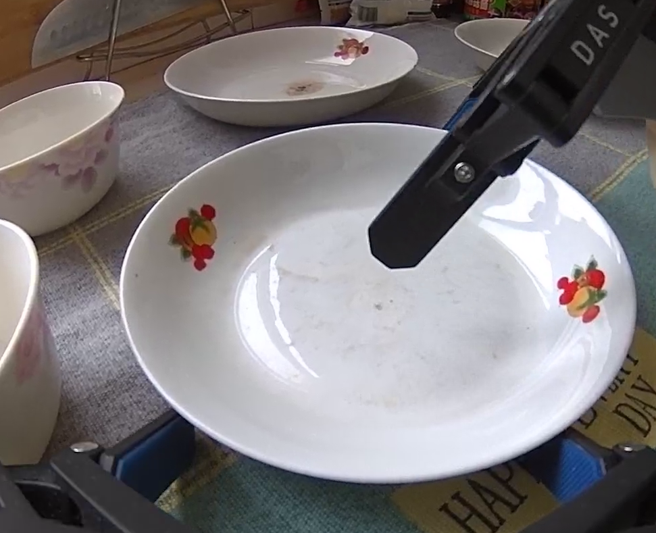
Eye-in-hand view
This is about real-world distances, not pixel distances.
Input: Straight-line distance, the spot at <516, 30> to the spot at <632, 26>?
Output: approx. 0.406 meters
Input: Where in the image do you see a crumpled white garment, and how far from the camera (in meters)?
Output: no crumpled white garment in this image
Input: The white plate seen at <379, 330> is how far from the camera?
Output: approx. 0.175 meters
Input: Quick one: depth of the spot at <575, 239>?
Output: approx. 0.173 meters
